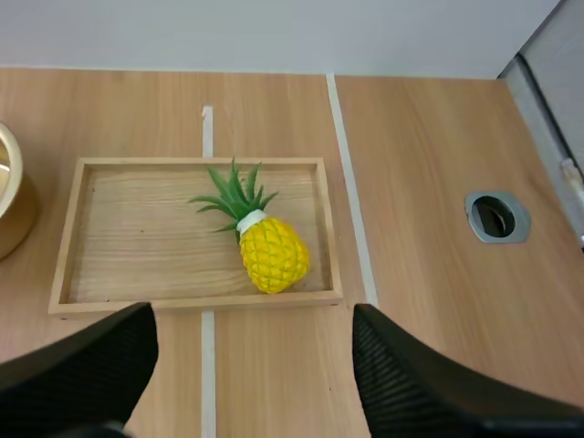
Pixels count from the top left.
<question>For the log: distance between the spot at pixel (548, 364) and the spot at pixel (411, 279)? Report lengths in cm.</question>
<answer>16.9</answer>
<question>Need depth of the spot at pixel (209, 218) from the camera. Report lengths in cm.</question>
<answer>44.6</answer>
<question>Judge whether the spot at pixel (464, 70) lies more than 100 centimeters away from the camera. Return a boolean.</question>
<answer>false</answer>
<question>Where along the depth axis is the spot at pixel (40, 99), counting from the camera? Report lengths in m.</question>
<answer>0.508</answer>
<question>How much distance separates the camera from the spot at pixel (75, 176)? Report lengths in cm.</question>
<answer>41.6</answer>
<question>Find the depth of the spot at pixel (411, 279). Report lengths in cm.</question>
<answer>43.3</answer>
